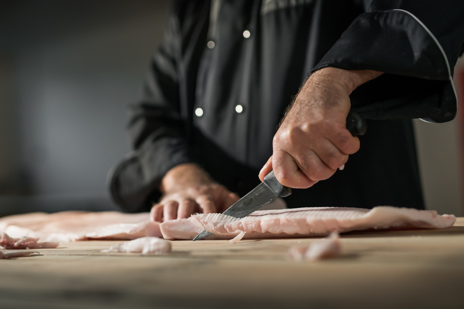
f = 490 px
In the depth comparison of the point at (x=343, y=199) and the small meat scrap at (x=142, y=246), the closer one is the small meat scrap at (x=142, y=246).
distance from the small meat scrap at (x=142, y=246) to the rolled-up sleeve cuff at (x=400, y=66) is roughly 38.6 centimeters
Between the pale pink fillet at (x=303, y=222) and the knife at (x=275, y=186), the distance is 8.9 centimeters.
The point at (x=349, y=119) lies at a distance from the point at (x=343, y=199) of about 34.9 centimeters.
The camera sees the knife at (x=275, y=186) at a depth of 66.8 centimeters.
The rolled-up sleeve cuff at (x=400, y=66) is at a depth of 62.6 centimeters.
From the viewpoint of this photo, the pale pink fillet at (x=303, y=222) is 59.2 centimeters away.
The point at (x=349, y=119) has a depth from the camera of 62.3 centimeters.
